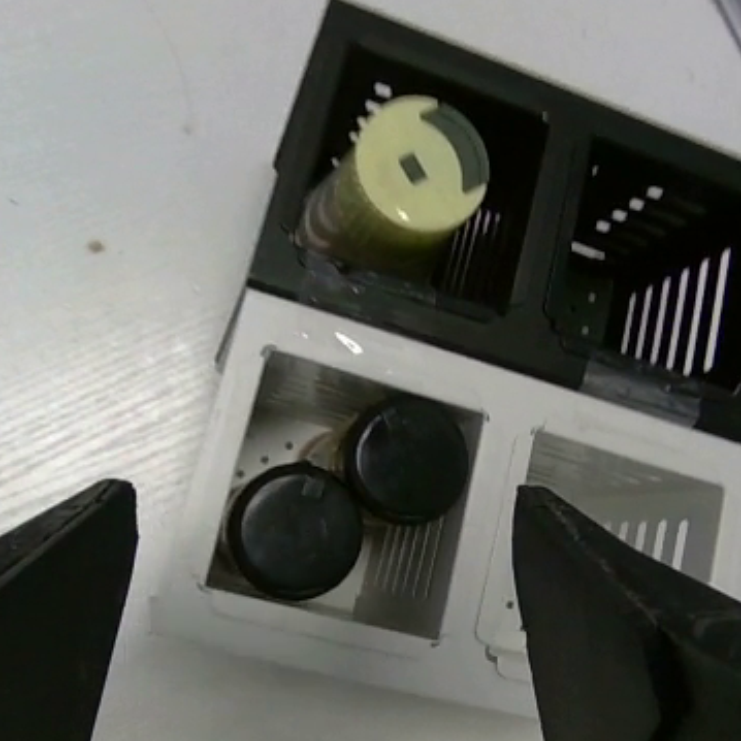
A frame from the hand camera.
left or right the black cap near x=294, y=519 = Left
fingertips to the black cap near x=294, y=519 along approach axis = 4.7 cm
